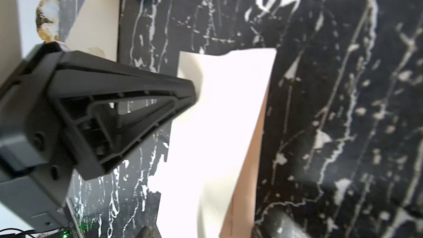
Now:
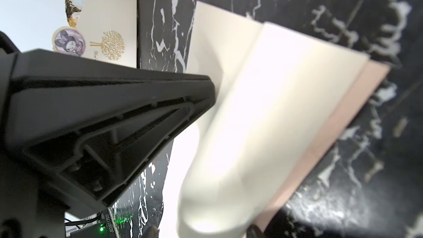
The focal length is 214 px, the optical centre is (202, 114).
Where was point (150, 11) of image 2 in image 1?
[130, 35]
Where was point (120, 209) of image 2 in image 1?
[86, 216]
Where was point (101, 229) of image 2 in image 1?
[64, 236]
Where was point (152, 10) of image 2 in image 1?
[132, 34]
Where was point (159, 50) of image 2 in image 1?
[137, 65]
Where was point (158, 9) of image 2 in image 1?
[137, 34]
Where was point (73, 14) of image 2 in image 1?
[44, 25]
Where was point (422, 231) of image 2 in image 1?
[278, 160]
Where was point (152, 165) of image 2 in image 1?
[125, 161]
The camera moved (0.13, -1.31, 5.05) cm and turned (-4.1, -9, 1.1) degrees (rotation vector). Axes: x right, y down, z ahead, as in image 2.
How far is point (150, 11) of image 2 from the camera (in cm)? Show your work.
In image 1: (130, 35)
Lens distortion: small, but non-square pixels can throw off triangulation
Depth by eye: about 17.7 cm
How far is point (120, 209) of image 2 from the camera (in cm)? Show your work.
In image 1: (86, 216)
Lens distortion: small, but non-square pixels can throw off triangulation
Depth by eye: about 33.6 cm
